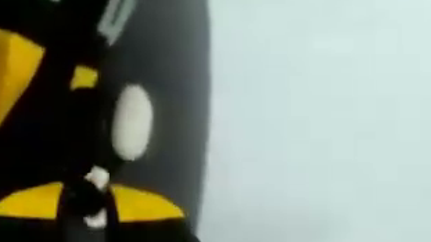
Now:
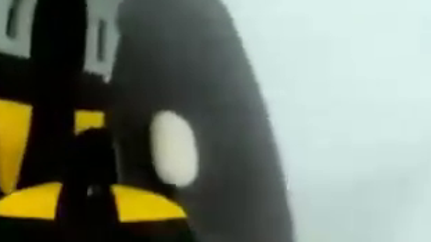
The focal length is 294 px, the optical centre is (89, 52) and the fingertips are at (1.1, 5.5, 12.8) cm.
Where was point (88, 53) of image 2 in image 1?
[105, 14]
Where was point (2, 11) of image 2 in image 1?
out of view
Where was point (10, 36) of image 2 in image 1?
out of view
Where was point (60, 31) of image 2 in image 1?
out of view
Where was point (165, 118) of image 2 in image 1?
[133, 92]
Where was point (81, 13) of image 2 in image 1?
out of view
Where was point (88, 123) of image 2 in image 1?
[84, 81]
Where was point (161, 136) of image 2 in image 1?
[129, 110]
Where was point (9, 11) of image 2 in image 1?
out of view
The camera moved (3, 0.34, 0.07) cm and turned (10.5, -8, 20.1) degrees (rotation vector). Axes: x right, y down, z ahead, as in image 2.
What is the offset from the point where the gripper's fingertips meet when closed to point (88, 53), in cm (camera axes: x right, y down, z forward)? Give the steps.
Match in image 1: (105, 14)
Lens distortion: small
Without the rotation = (105, 14) rotated by (-10.5, 8, -20.1) degrees = (141, 57)
Parallax in x = 141 - 88 = 53 px
Pixels from centre = 141 - 89 = 52 px
Depth = (focal length * move right - pixels from centre * move ahead) / parallax = (294 * 3 - 52 * 0.07) / 53 = (882 - 3.64) / 53 = 878.36 / 53 = 16.6 cm
Right of the camera = (x - centre x) * depth / focal length = (88 - 89) * 16.6 / 294 = -0.1 cm
Down from the camera = (y - centre y) * depth / focal length = (53 - 52) * 16.6 / 294 = 0.1 cm
Offset = (right, down, depth) - fingertips = (-0.1, 0.1, 16.6) - (1.1, 5.5, 12.8) = (-1.2, -5.4, 3.8) cm
Would closing now pinch that exact spot? no
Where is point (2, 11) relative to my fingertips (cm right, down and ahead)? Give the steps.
Match in image 1: out of view, so can't triangulate
Estimated depth ~ 13.4 cm
Right of the camera = (x - centre x) * depth / focal length = (2 - 89) * 13.4 / 294 = -4.0 cm
Down from the camera = (y - centre y) * depth / focal length = (11 - 52) * 13.4 / 294 = -1.9 cm
Offset = (right, down, depth) - fingertips = (-4.0, -1.9, 13.4) - (1.1, 5.5, 12.8) = (-5.1, -7.4, 0.6) cm
Would closing now pinch that exact spot? no
